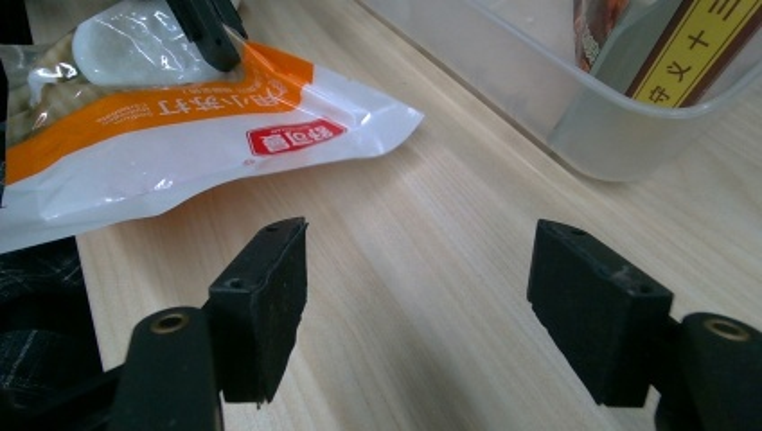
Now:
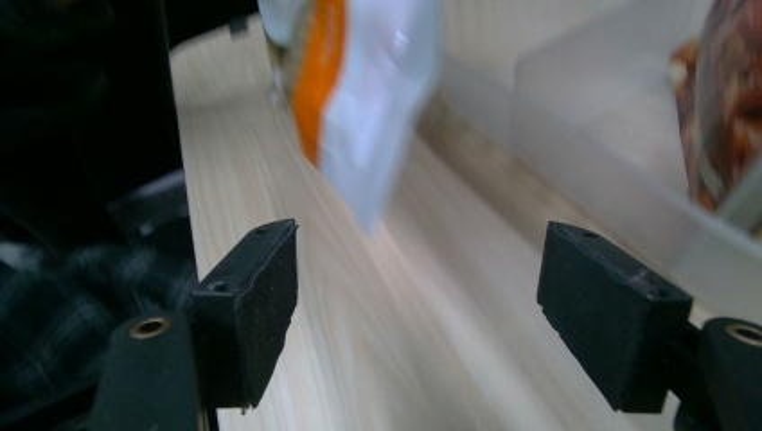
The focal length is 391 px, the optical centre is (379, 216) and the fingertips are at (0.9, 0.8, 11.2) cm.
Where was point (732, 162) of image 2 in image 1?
[607, 21]
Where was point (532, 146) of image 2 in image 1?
[431, 25]
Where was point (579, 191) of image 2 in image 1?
[476, 74]
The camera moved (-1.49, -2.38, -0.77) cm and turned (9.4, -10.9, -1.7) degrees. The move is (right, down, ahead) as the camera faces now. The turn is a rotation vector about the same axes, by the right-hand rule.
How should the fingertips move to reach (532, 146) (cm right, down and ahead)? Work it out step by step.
Match in image 1: (431, 25)
Lens distortion: small
With the camera's turn undone = (431, 25) rotated by (-9.4, 10.9, 1.7) degrees = (509, 95)
Shift in y = 95 − 146 = -51 px
Pixels from centre = 95 − 216 = -121 px
Depth = (focal length × move down − pixels from centre × move ahead) / shift = (391 × (-2.38) − (-121) × (-0.77)) / (-51) = (-930.58 − 93.17) / (-51) = -1023.75 / (-51) = 20.1 cm
Right of the camera = (x − centre x) × depth / focal length = (532 − 379) × 20.1 / 391 = 7.9 cm
Down from the camera = (y − centre y) × depth / focal length = (146 − 216) × 20.1 / 391 = -3.6 cm
From the fingertips = (right, down, depth) − fingertips = (7.9, -3.6, 20.1) − (0.9, 0.8, 11.2) = (7.0, -4.4, 8.9) cm
Would the fingertips close on that exact spot? no
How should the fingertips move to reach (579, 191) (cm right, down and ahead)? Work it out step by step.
Match in image 1: (476, 74)
Lens distortion: small
With the camera's turn undone = (476, 74) rotated by (-9.4, 10.9, 1.7) degrees = (557, 140)
Shift in y = 140 − 191 = -51 px
Pixels from centre = 140 − 216 = -76 px
Depth = (focal length × move down − pixels from centre × move ahead) / shift = (391 × (-2.38) − (-76) × (-0.77)) / (-51) = (-930.58 − 58.52) / (-51) = -989.1 / (-51) = 19.4 cm
Right of the camera = (x − centre x) × depth / focal length = (579 − 379) × 19.4 / 391 = 9.9 cm
Down from the camera = (y − centre y) × depth / focal length = (191 − 216) × 19.4 / 391 = -1.2 cm
From the fingertips = (right, down, depth) − fingertips = (9.9, -1.2, 19.4) − (0.9, 0.8, 11.2) = (9.0, -2.0, 8.2) cm
Would the fingertips close on that exact spot? no
